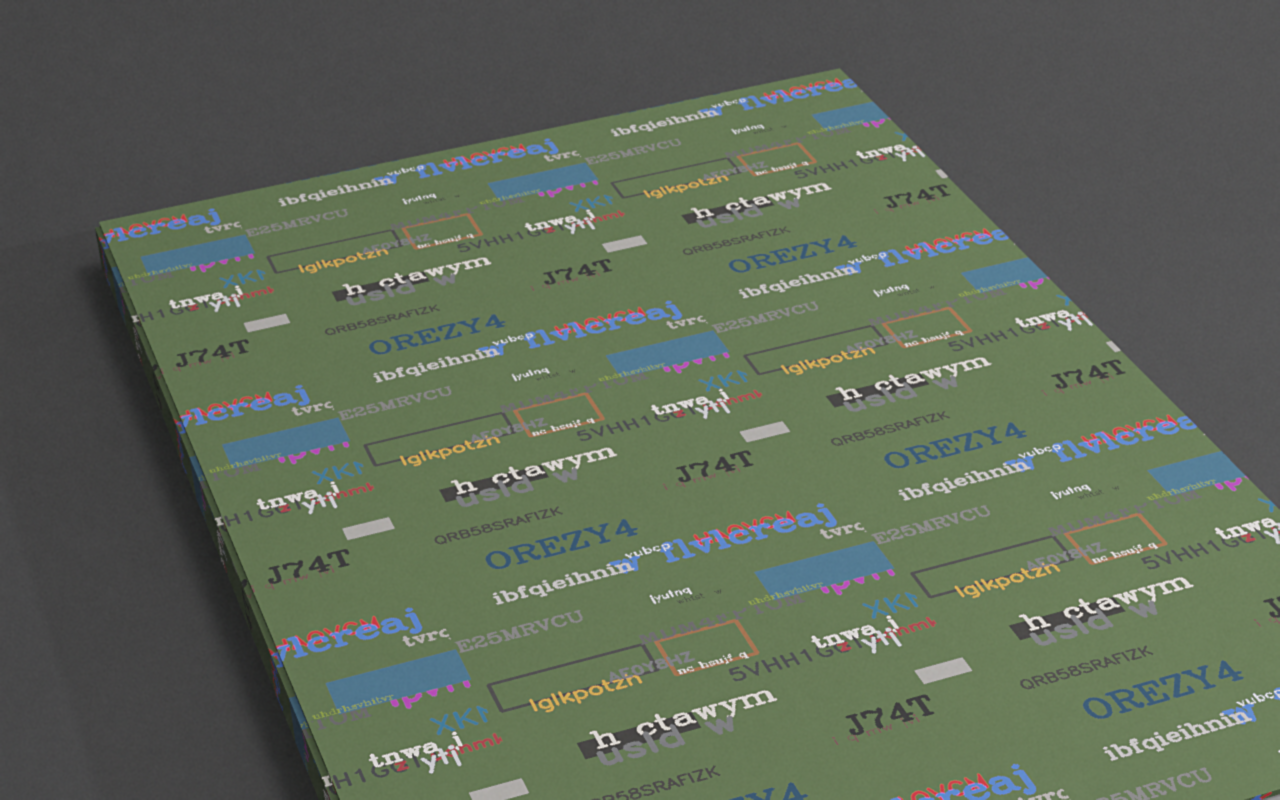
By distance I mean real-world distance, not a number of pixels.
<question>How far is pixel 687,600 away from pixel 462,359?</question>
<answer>approx. 8.1 cm</answer>
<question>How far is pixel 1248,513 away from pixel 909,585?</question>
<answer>approx. 5.7 cm</answer>
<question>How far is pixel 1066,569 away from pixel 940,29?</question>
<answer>approx. 21.2 cm</answer>
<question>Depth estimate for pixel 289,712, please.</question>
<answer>approx. 40.5 cm</answer>
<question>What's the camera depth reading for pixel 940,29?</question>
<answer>approx. 60.1 cm</answer>
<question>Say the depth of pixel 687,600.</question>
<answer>approx. 41.6 cm</answer>
